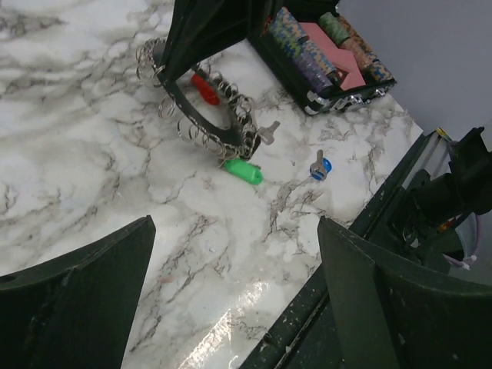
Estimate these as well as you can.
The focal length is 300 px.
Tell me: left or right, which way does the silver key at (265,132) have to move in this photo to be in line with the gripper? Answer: left
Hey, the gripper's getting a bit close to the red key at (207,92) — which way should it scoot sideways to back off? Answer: right
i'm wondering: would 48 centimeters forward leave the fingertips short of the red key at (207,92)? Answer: No.
